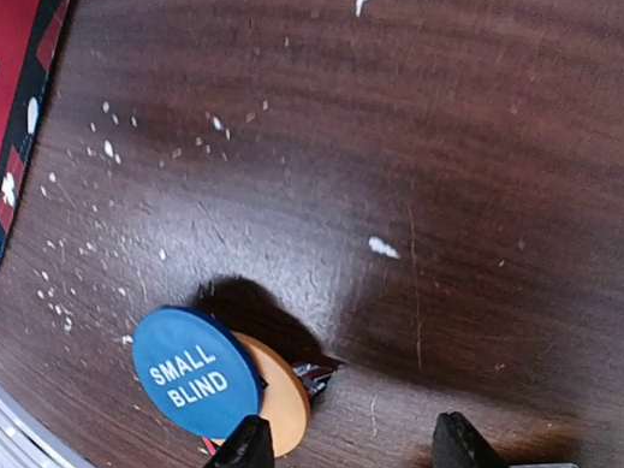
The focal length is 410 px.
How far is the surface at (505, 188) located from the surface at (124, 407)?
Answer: ~0.180 meters
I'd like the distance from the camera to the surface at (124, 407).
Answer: I'd estimate 0.166 meters.
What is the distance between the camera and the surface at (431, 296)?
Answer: Looks like 0.109 meters.
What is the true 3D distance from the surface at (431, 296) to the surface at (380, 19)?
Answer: About 0.077 meters, straight-line.
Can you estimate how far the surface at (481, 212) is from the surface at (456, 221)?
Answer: roughly 0.007 meters
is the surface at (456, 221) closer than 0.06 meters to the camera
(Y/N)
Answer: N
